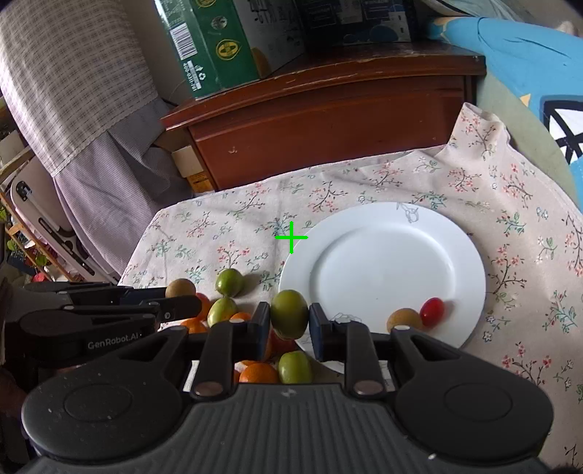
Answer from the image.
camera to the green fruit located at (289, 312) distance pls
139 millimeters
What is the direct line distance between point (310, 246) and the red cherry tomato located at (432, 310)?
150 millimeters
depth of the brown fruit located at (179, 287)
209 millimeters
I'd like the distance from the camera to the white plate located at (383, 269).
260 millimeters
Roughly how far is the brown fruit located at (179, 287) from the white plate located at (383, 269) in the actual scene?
191 millimeters
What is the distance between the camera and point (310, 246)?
301 millimeters
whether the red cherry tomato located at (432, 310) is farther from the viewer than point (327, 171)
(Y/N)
N
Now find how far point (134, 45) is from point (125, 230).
517 millimeters
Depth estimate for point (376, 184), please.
358 millimeters
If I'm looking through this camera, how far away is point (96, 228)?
583 millimeters
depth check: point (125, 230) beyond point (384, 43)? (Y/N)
Y
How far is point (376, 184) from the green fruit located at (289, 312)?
278 millimeters
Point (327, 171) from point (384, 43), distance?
294 millimeters
